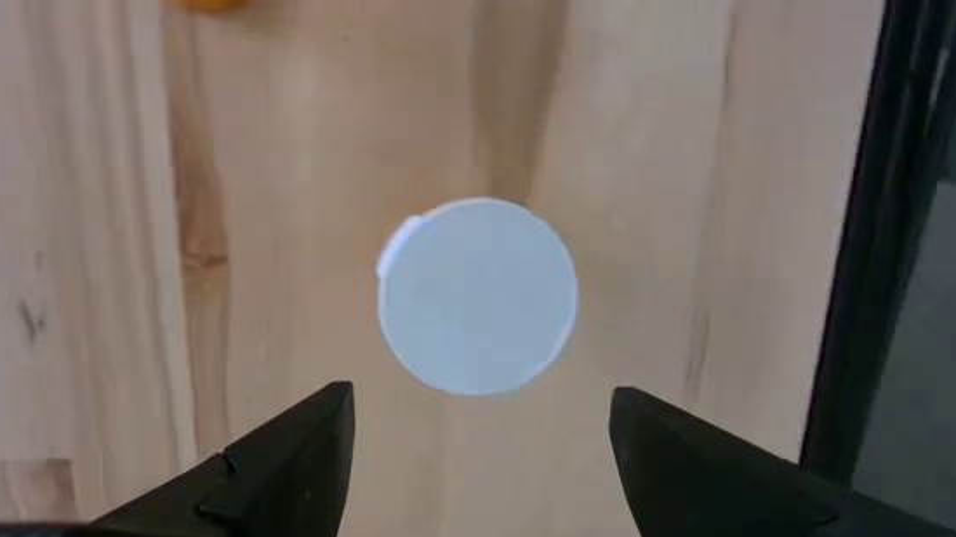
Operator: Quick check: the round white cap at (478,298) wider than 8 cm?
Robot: no
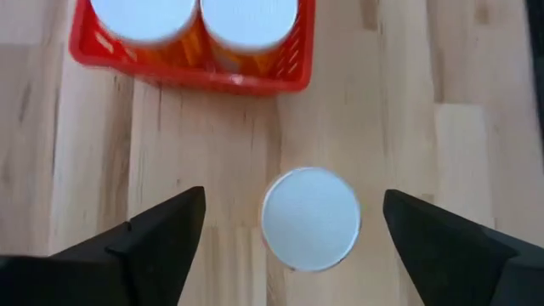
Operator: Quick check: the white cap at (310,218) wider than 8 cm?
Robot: no
